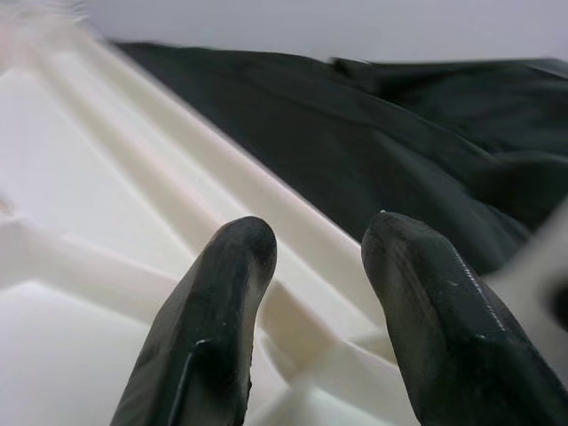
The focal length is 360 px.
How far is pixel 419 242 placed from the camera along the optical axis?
0.236ft

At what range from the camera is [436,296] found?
0.201ft

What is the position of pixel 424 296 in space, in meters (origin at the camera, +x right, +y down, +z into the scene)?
(0.024, 0.015, 0.064)

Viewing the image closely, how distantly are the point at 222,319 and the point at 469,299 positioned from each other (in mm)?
41

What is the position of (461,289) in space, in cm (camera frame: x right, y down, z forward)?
(2.9, 1.2, 6.0)

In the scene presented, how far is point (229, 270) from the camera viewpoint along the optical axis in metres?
0.069

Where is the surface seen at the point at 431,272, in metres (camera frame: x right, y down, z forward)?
(0.026, 0.010, 0.064)

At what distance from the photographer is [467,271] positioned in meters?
0.066

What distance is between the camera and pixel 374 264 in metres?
0.090

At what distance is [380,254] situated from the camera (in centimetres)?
8.6

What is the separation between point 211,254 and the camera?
73 mm

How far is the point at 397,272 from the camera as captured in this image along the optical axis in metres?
0.075

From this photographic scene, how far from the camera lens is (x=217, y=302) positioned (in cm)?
6.2
